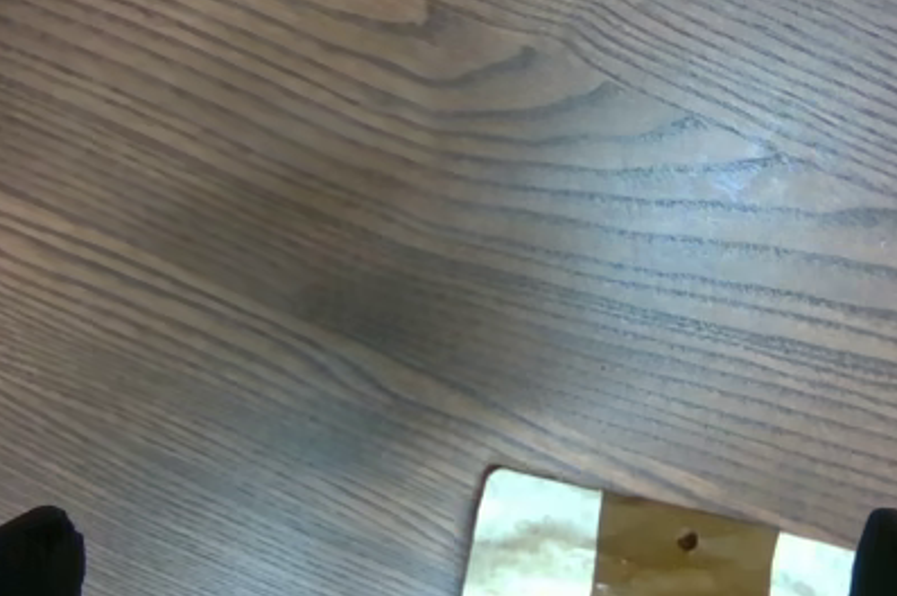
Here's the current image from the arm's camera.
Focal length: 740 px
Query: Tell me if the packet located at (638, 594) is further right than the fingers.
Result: yes
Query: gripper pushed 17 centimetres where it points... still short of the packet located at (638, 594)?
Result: no
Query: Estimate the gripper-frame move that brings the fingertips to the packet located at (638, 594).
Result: right 7.0 centimetres; down 15.7 centimetres; forward 13.1 centimetres
